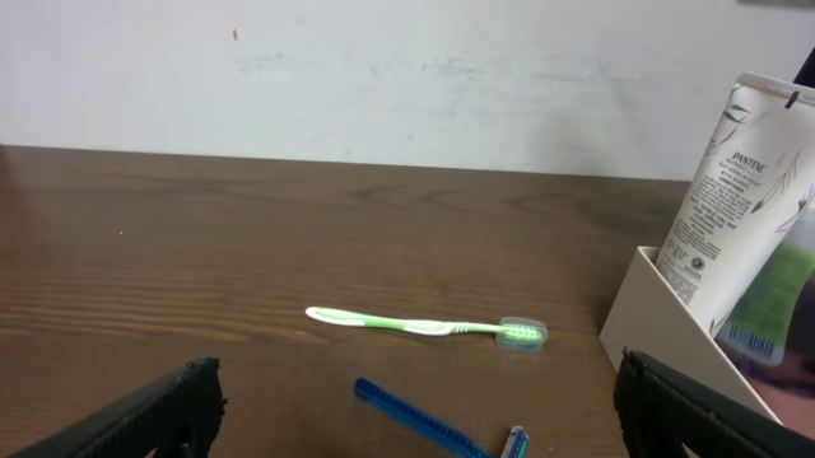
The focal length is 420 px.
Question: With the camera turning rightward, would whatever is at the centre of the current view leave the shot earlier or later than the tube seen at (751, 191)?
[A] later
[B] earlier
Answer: B

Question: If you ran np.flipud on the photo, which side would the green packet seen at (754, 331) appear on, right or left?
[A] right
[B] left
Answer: A

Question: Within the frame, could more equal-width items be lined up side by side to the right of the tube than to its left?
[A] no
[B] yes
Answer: A

